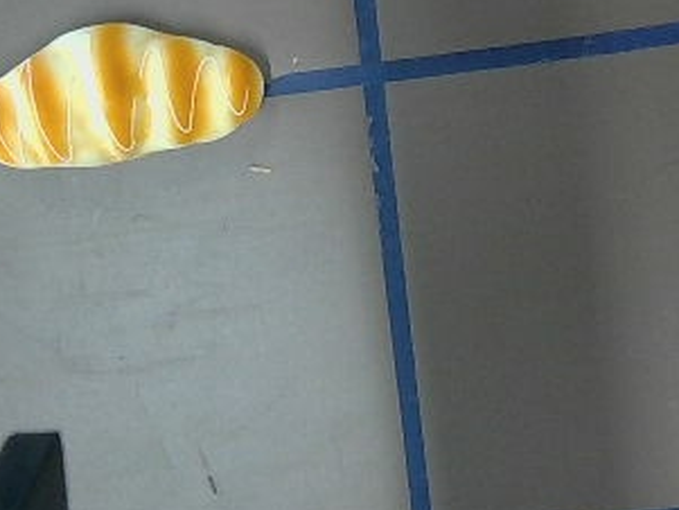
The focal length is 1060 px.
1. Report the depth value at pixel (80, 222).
50.0 cm
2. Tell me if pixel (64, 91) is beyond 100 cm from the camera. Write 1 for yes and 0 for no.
0
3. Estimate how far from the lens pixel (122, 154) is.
47.0 cm
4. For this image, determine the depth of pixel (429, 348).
51.7 cm
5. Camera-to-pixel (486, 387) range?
52.2 cm
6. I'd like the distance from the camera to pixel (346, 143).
49.3 cm
